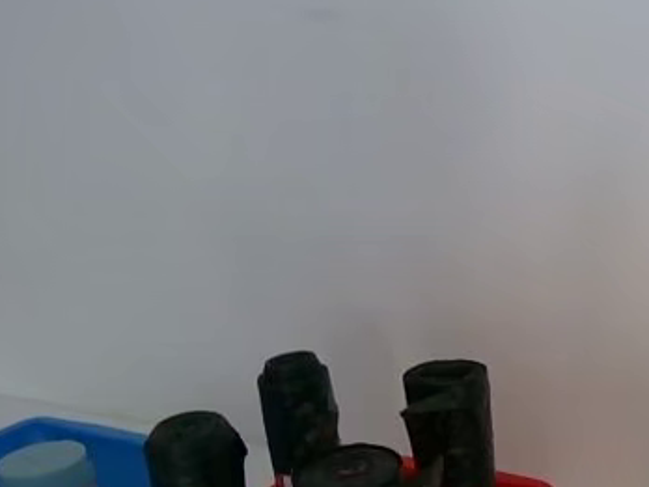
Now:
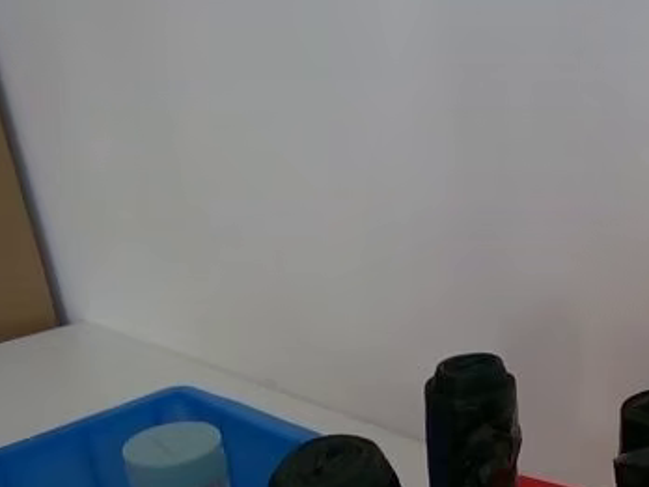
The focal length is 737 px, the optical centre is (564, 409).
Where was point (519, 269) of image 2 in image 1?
[333, 289]
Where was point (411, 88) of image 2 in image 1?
[223, 147]
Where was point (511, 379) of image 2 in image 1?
[324, 368]
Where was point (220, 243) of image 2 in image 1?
[56, 290]
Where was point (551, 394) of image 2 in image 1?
[372, 389]
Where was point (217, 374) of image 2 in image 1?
[64, 411]
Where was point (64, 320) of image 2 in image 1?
out of view
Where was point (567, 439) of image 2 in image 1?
[391, 424]
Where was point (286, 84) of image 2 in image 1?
[108, 147]
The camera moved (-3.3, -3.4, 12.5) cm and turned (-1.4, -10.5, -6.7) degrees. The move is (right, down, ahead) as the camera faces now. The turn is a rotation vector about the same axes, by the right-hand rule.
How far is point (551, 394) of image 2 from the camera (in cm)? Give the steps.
Same point in image 1: (372, 389)
Lens distortion: small
Corrected for the turn = (372, 389) rotated by (1.4, 10.5, 6.7) degrees = (515, 358)
Parallax in x = 515 - 551 = -36 px
Pixels from centre = 515 - 564 = -49 px
Depth = (focal length * move right - pixels from centre * move ahead) / parallax = (737 * (-3.3) - (-49) * 12.5) / (-36) = (-2432.1 - (-612.5)) / (-36) = -1819.6 / (-36) = 50.5 cm
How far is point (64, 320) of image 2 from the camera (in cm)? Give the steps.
Same point in image 1: out of view, so can't triangulate
Depth by eye ≈ 77.2 cm
